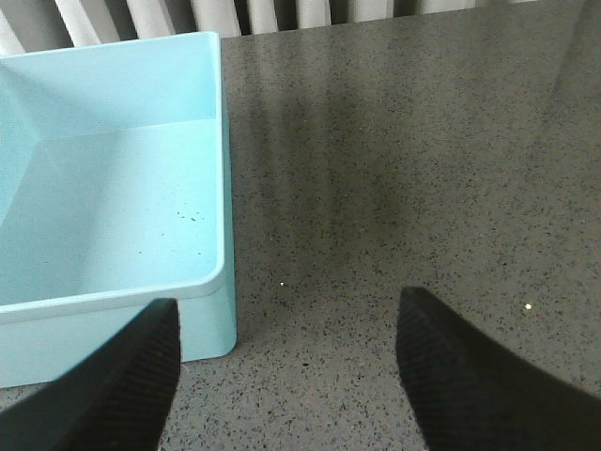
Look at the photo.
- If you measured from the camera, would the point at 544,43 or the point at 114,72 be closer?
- The point at 114,72.
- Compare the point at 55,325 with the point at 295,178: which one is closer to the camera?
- The point at 55,325.
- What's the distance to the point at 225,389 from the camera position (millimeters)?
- 314mm.
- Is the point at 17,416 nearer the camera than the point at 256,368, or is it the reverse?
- The point at 17,416.
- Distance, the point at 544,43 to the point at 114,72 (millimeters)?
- 526mm.
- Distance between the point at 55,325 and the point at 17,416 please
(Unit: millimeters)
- 224mm.
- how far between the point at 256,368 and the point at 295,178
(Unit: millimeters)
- 196mm.
